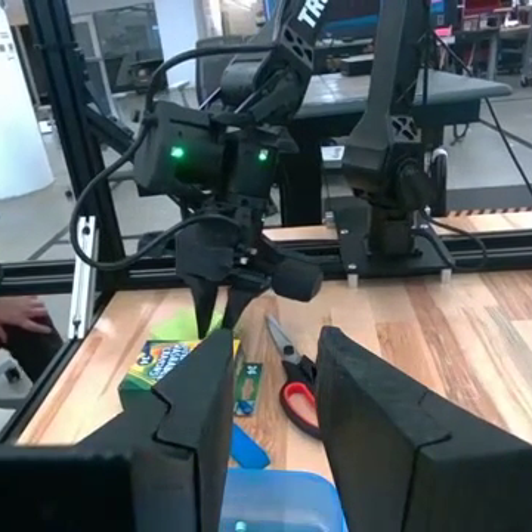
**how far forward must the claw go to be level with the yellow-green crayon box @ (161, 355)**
Around 29.7 cm

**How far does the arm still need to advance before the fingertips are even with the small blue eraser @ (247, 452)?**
Around 19.7 cm

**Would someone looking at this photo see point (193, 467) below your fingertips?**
Yes

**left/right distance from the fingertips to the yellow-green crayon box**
7.0 cm to the left

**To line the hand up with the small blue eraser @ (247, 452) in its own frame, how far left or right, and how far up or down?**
0.7 cm to the right, 20.6 cm down

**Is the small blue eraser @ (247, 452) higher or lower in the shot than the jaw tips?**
Lower

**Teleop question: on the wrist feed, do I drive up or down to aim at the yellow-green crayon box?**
Down

